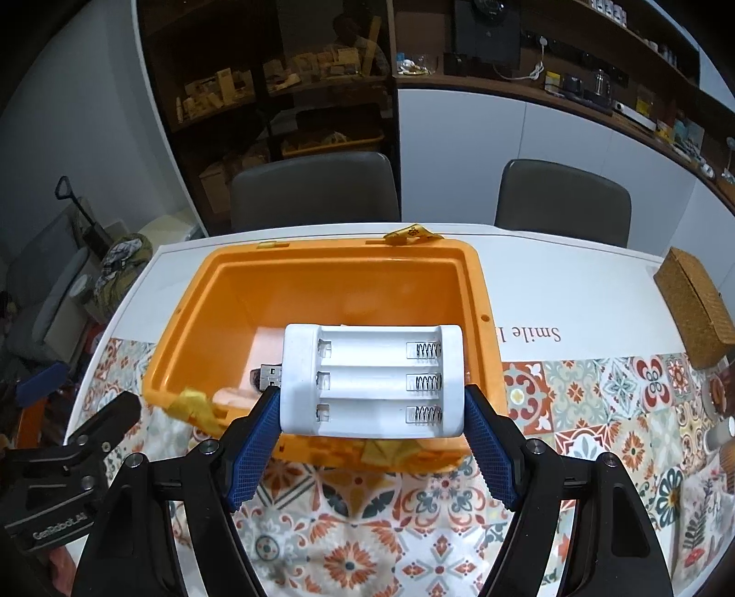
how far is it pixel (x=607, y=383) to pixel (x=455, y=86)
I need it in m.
Roughly 0.792m.
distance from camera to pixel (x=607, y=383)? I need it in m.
It's about 0.290m away.
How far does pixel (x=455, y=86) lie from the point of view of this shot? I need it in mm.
The depth is 568mm.
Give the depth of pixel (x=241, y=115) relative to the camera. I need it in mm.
The camera is 1038mm from pixel (x=241, y=115).
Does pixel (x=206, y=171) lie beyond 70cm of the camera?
yes
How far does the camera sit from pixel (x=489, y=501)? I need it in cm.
Looks like 23.3cm.
